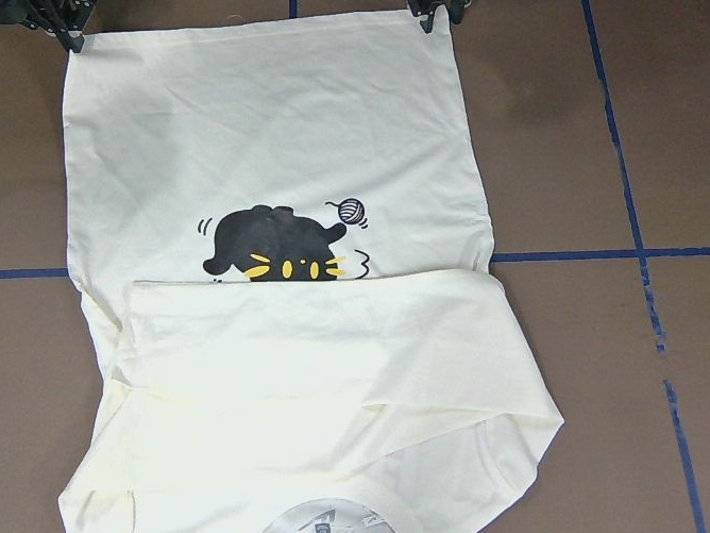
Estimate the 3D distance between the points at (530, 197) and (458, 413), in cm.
26.9
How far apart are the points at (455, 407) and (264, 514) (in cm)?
22.0
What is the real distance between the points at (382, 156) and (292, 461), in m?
0.358
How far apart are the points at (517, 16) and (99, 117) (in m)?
0.562
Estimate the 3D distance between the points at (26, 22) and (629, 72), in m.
0.745
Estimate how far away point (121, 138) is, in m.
0.888
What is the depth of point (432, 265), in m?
0.836
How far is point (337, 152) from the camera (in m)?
0.892
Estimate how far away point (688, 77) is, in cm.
96.7
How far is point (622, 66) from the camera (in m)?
0.967
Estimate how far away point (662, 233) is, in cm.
87.5
